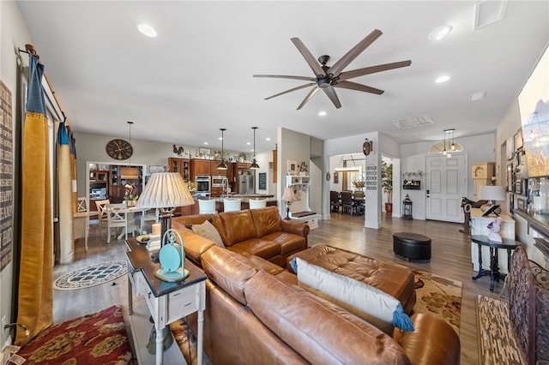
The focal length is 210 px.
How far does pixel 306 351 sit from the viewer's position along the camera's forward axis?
0.85 meters

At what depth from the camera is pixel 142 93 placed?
11.7ft

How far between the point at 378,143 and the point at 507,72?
3329mm

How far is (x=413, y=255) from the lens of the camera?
11.7 ft

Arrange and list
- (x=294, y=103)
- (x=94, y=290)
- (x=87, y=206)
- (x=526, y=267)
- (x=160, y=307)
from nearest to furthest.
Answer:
(x=160, y=307) → (x=526, y=267) → (x=94, y=290) → (x=294, y=103) → (x=87, y=206)

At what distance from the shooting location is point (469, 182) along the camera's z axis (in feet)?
22.1

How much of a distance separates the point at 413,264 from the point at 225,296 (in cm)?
347

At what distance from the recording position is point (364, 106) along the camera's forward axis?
161 inches

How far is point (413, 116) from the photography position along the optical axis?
461cm

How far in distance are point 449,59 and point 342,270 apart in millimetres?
2721

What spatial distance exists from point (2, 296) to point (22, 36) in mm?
2202

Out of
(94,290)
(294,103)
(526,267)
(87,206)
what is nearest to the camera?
(526,267)

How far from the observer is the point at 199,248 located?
5.78ft

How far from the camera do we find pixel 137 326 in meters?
1.97

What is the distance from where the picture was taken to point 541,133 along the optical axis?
189 cm

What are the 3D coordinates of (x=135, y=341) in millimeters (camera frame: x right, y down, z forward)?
(-1163, 1328, 1775)

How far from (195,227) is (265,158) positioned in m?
7.55

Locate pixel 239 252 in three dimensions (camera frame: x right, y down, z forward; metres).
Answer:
(-0.46, 0.93, 2.84)

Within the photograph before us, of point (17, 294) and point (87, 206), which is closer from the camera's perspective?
point (17, 294)

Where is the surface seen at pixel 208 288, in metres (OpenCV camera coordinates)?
(-0.48, 0.76, 1.53)

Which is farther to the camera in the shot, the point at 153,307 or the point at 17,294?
the point at 17,294

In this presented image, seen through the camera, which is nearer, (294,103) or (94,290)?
(94,290)

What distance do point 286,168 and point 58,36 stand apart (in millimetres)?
4614
